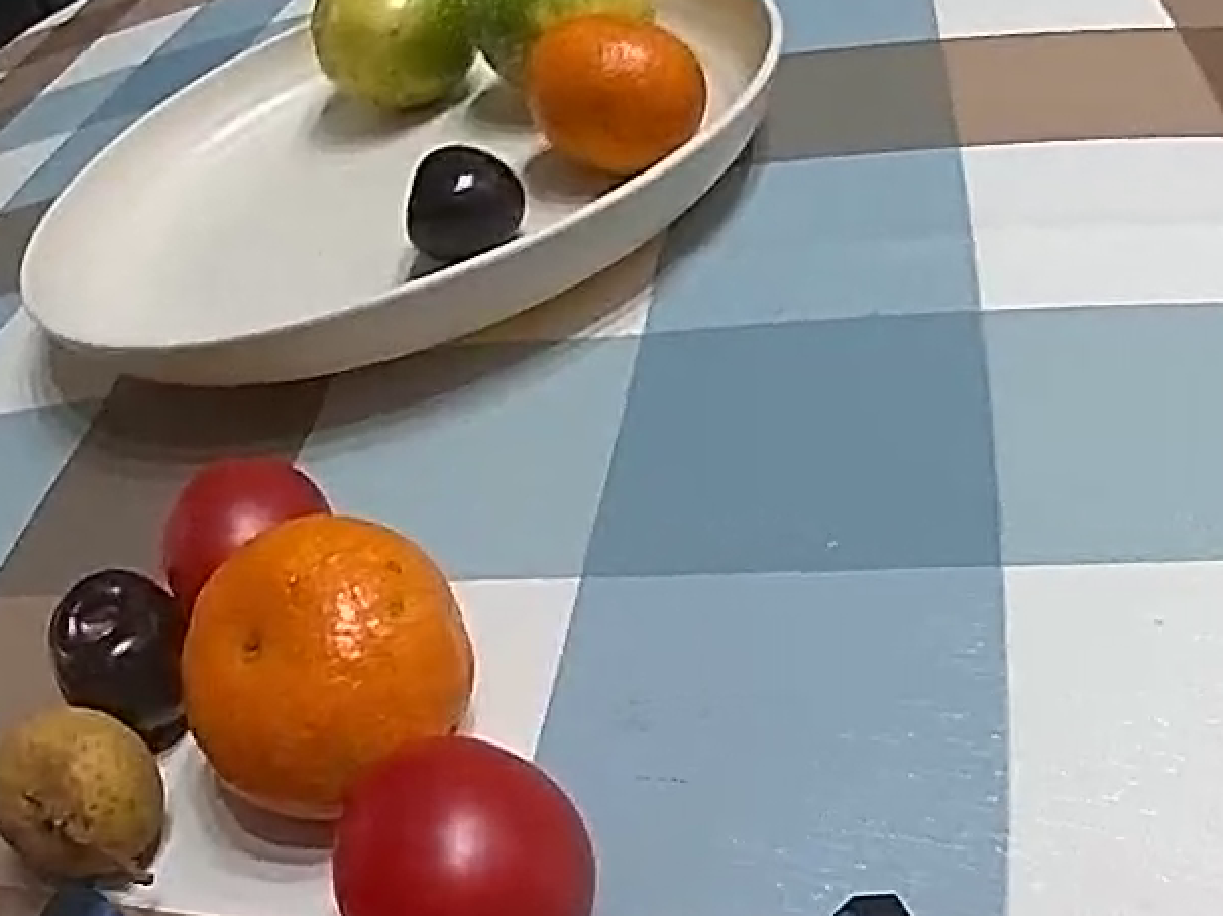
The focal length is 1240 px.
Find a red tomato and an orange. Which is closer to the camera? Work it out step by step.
Red tomato: at (465, 854), depth ≈ 13.9 cm
Orange: at (329, 644), depth ≈ 16.1 cm
Compare the depths: 13.9 < 16.1
Closer to the camera: red tomato
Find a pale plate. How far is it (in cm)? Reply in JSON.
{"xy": [229, 245], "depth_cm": 31.5}
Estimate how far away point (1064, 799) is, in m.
0.145
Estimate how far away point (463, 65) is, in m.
0.326
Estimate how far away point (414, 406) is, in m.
0.247
